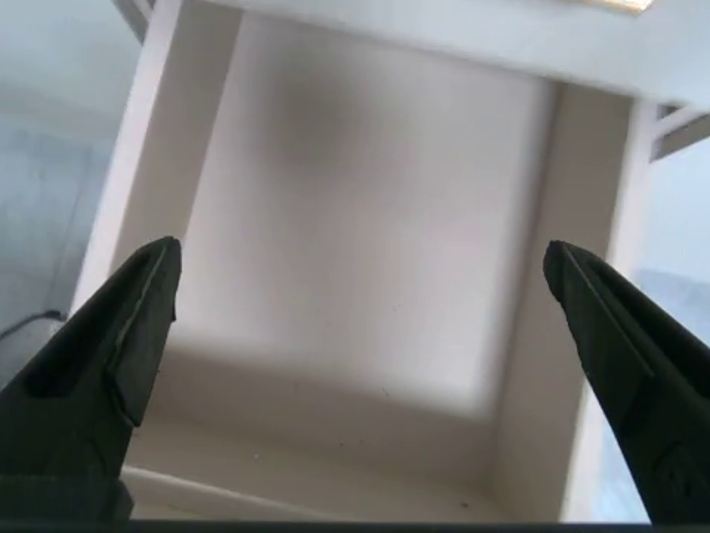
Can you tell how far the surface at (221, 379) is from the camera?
17.5 in
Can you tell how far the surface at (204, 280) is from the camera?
17.8 in
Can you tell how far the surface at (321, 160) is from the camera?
17.7 in
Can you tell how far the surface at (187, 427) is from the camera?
16.6 in
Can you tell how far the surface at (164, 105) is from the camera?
13.9 in
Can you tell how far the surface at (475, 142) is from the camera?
17.2 in
